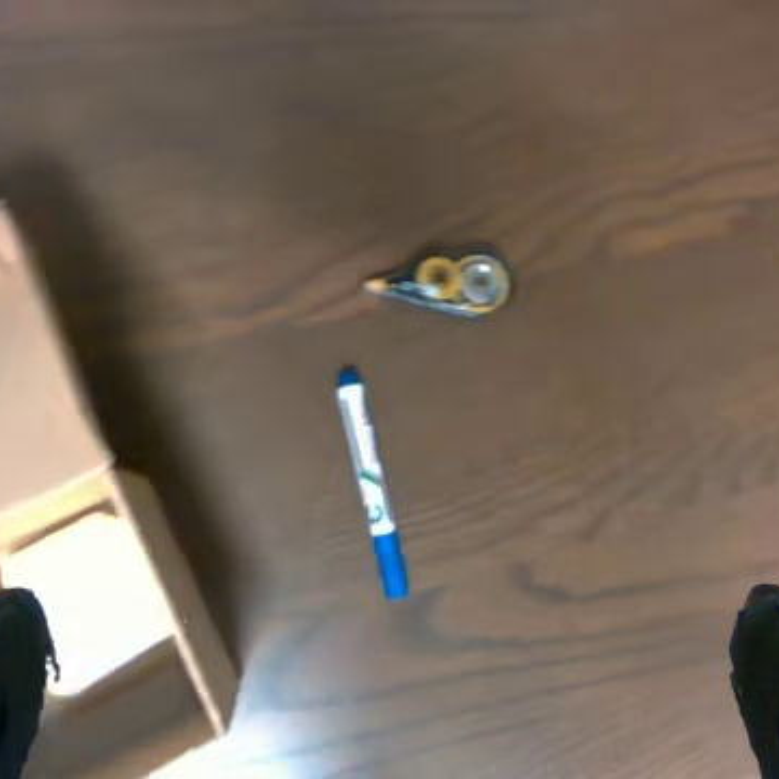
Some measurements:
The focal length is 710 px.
To line up with the marker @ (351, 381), the gripper must shift left.
From where the picture was taken, the marker is about forty-five centimetres away.
